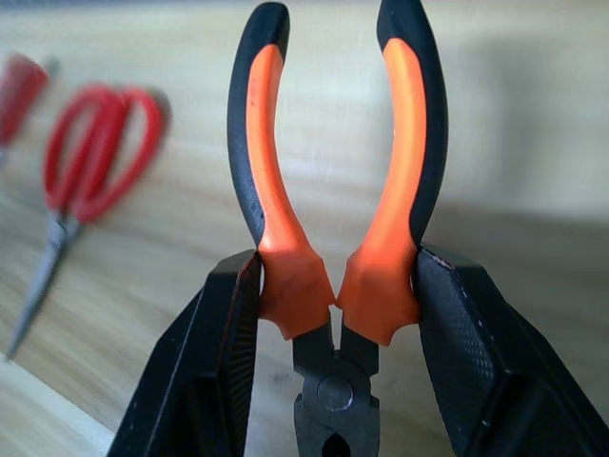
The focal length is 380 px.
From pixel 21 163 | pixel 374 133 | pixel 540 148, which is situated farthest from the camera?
pixel 21 163

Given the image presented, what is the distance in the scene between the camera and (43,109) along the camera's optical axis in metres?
0.269

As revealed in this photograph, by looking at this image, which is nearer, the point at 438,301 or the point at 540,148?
the point at 438,301

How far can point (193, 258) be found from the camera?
7.10 inches

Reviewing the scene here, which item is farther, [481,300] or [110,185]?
[110,185]

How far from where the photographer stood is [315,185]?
163mm

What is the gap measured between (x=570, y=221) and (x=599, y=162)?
0.022m

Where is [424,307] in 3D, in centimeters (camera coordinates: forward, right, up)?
(8.6, 2.9, -1.8)

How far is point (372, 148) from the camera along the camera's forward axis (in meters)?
0.156

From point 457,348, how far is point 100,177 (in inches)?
8.46

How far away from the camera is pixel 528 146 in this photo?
13.1 cm

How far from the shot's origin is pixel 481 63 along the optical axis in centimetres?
14.5

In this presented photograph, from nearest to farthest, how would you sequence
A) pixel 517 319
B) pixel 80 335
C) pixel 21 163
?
pixel 517 319 < pixel 80 335 < pixel 21 163

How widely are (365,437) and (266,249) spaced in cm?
5.1

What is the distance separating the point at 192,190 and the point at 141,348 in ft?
0.267

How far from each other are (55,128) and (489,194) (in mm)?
265

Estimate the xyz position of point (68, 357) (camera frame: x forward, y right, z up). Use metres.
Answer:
(0.199, -0.124, -0.070)

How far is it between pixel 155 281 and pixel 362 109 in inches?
5.04

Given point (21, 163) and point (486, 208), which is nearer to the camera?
point (486, 208)

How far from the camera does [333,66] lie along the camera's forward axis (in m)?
0.174

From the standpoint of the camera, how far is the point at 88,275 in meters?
0.207

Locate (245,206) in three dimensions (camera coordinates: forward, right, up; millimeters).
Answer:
(92, -13, 5)

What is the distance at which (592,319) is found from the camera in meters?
0.109
